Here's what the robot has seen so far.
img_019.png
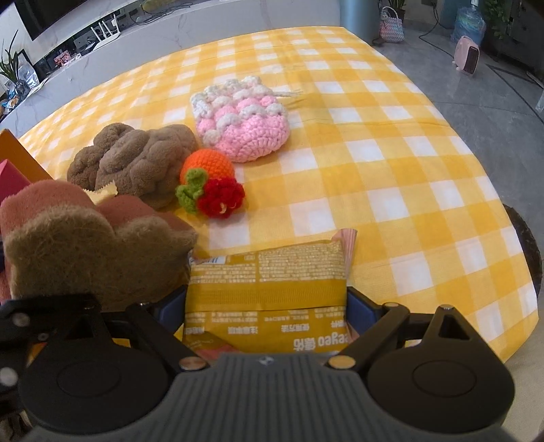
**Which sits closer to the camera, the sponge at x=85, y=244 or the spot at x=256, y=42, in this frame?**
sponge at x=85, y=244

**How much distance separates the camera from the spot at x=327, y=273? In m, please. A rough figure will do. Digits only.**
0.12

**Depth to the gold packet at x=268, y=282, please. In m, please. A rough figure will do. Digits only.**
0.11

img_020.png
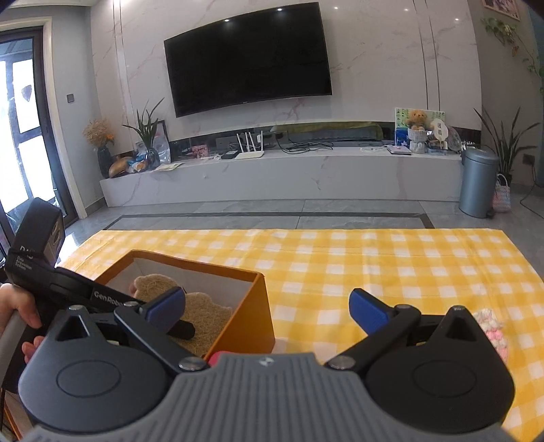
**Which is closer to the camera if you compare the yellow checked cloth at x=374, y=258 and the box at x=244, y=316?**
box

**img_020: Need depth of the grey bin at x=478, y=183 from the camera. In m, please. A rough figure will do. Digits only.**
1.11

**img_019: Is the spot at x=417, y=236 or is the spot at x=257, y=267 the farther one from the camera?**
spot at x=417, y=236

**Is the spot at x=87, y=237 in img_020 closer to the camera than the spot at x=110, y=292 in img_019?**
nope

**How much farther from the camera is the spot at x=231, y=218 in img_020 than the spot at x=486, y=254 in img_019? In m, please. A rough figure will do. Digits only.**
1.45

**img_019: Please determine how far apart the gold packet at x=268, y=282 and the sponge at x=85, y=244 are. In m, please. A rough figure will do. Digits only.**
0.08

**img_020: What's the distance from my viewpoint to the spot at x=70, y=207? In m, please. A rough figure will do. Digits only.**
2.15

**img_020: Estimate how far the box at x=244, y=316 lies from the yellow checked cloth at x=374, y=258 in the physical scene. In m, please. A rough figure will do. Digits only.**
0.28

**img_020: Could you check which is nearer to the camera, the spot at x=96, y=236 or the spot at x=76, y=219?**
spot at x=96, y=236

